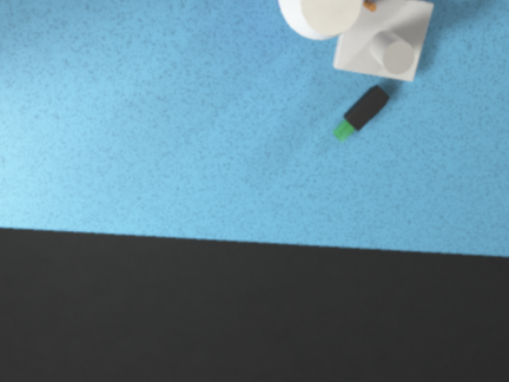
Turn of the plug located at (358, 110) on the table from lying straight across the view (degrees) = 48
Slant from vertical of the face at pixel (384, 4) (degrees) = 90
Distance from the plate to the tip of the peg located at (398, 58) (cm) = 4.5
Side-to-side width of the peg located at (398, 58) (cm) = 2.2
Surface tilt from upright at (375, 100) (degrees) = 88
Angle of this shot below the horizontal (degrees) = 66
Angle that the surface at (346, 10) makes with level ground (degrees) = 0
